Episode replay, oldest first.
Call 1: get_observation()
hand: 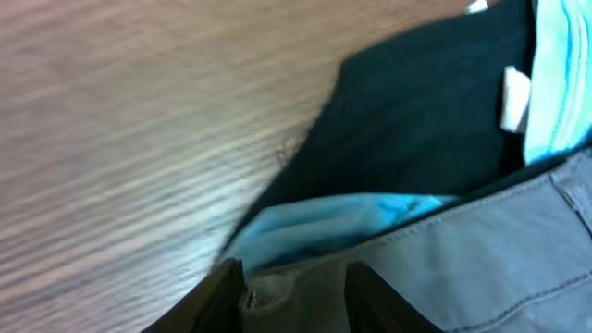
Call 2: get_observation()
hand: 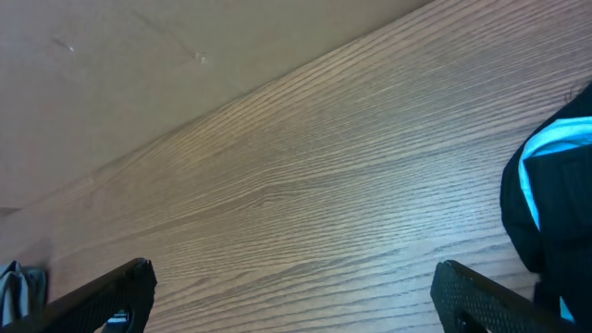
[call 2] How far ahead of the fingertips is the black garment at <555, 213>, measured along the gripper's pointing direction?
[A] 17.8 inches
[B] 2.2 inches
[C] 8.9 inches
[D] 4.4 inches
D
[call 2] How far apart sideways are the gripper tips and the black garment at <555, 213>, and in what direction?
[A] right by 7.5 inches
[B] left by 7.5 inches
A
